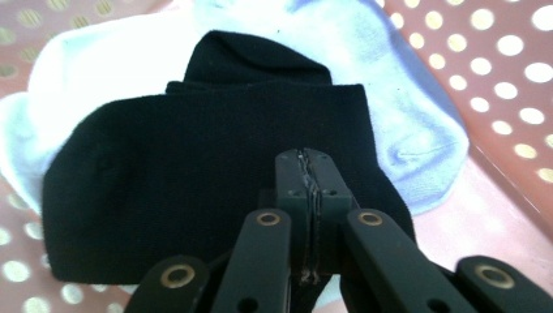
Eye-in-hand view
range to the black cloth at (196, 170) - 12.5 cm
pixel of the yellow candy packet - Not visible
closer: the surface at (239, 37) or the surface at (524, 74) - The surface at (524, 74)
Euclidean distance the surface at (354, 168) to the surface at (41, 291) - 12.2 cm
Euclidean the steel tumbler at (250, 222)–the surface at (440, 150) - Can't see any steel tumbler
